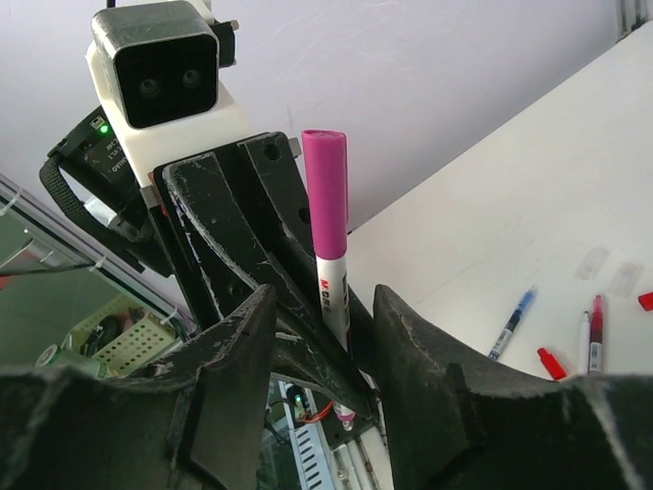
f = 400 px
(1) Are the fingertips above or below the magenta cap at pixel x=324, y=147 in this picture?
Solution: Below.
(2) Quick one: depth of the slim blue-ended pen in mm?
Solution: Approx. 466 millimetres.
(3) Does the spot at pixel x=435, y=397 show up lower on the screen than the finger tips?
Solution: Yes.
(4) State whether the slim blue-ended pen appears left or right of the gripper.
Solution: Right.
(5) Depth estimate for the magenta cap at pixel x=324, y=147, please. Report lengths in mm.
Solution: Approx. 106 millimetres.
